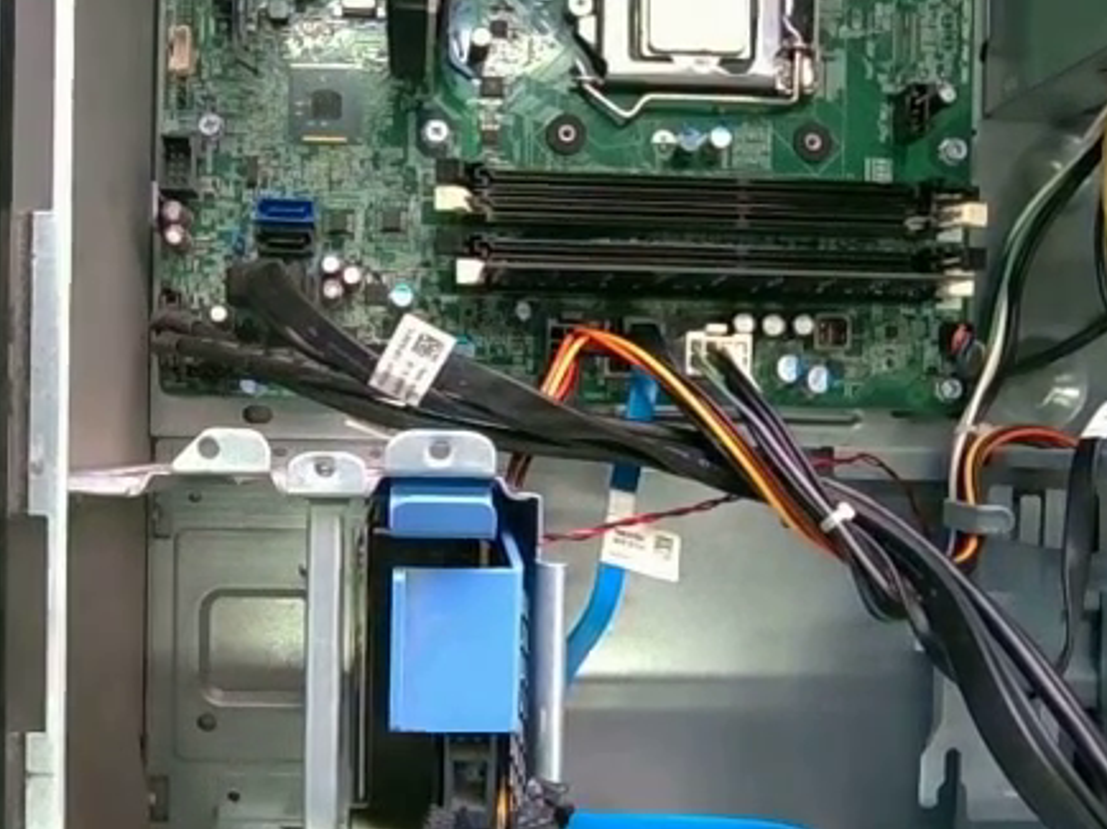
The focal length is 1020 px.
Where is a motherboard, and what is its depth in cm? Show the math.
Position in the image: (524, 88)
Edges: (159, 124), (970, 124)
Span in the image = 970 - 159 = 811 px
Physical span: about 24.3 cm
Distance = focal length * physical span / span in the image = 1020 * 24.3 / 811 = 30.6 cm
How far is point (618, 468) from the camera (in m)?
0.26
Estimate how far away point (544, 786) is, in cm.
16.8
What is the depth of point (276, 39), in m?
0.29
